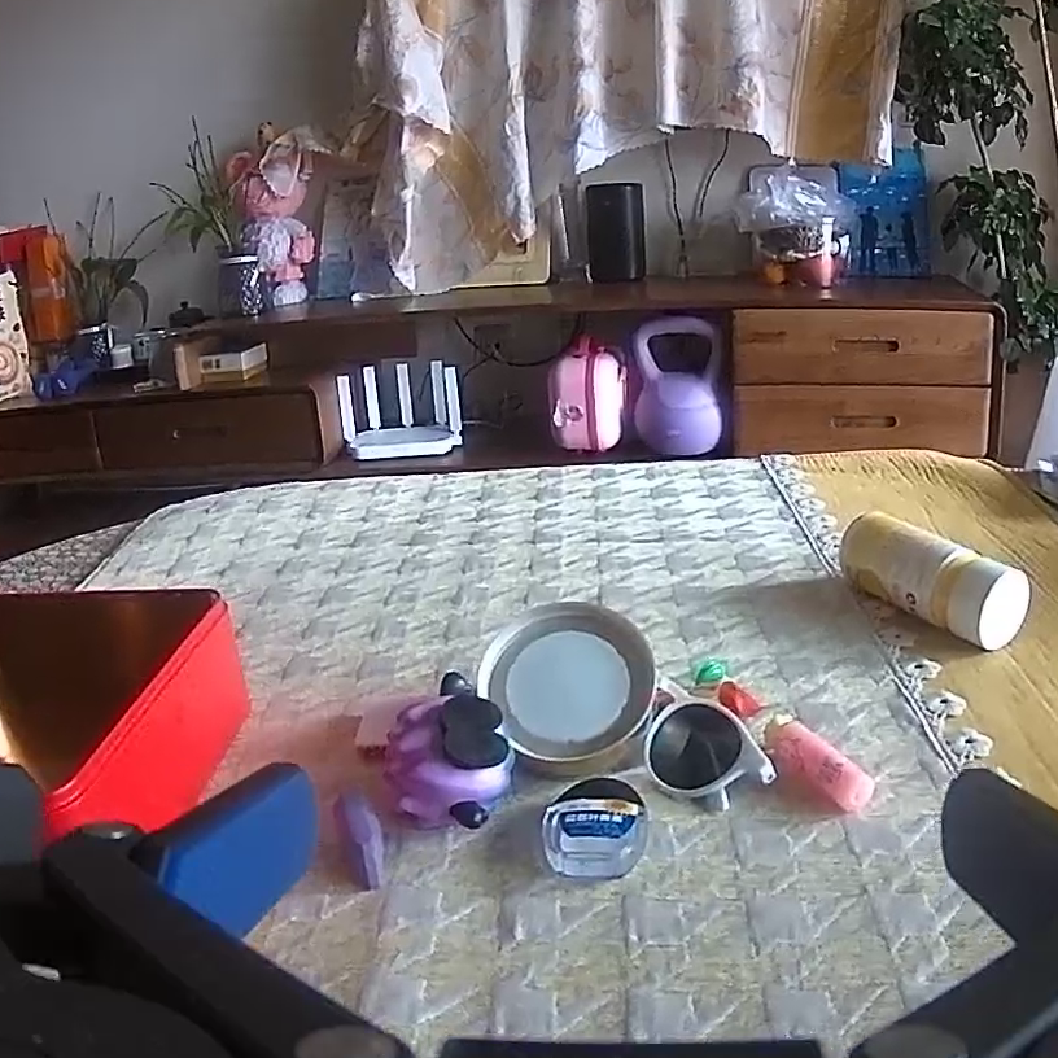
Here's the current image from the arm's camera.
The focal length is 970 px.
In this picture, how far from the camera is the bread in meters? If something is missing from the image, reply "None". None
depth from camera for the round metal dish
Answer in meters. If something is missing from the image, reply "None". Approximately 0.409m
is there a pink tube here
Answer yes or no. Yes
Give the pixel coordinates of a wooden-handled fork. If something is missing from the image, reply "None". None
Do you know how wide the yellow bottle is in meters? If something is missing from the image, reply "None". Approximately 0.045m
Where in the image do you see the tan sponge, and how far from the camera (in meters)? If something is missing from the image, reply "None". None
